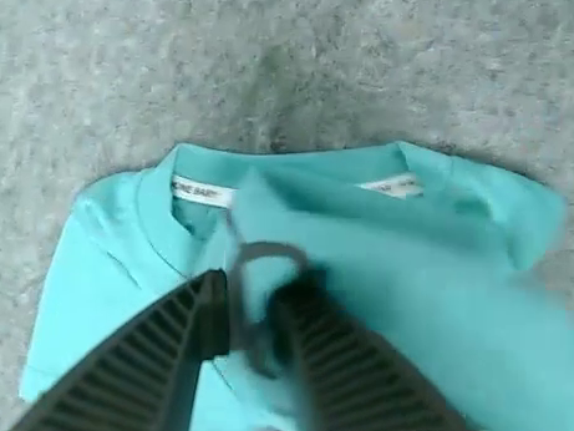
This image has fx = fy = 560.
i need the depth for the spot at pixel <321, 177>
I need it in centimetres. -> 22cm
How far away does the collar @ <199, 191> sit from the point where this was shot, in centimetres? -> 26cm
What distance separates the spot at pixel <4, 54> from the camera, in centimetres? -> 31cm
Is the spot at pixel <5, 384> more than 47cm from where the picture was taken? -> nope
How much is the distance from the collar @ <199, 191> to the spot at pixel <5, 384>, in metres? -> 0.16m
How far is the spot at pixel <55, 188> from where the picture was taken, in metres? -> 0.30m
